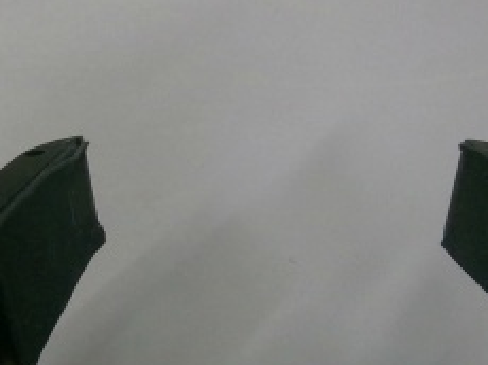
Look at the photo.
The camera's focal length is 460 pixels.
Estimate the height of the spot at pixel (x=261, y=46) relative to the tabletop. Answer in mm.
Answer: Roughly 0 mm
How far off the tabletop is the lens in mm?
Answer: Roughly 131 mm
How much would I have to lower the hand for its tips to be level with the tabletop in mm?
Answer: Roughly 33 mm
